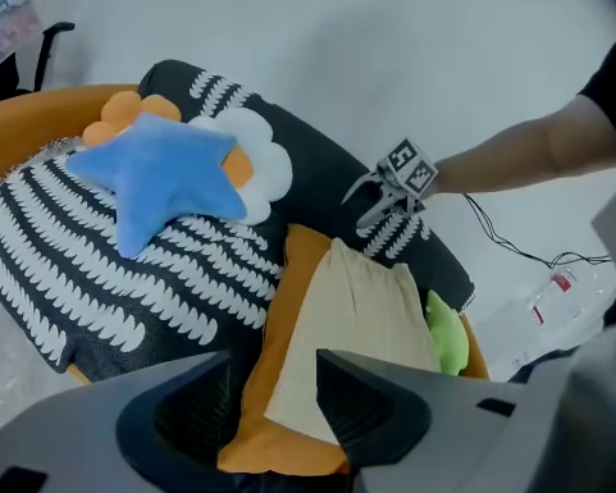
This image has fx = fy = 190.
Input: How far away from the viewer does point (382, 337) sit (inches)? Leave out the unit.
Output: 11.5
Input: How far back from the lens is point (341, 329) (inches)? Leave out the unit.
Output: 10.5
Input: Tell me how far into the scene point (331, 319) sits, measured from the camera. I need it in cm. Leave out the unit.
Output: 27.3
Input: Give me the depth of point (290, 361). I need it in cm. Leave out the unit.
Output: 20.6
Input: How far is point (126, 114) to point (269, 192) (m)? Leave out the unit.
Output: 0.479
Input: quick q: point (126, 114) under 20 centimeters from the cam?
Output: no
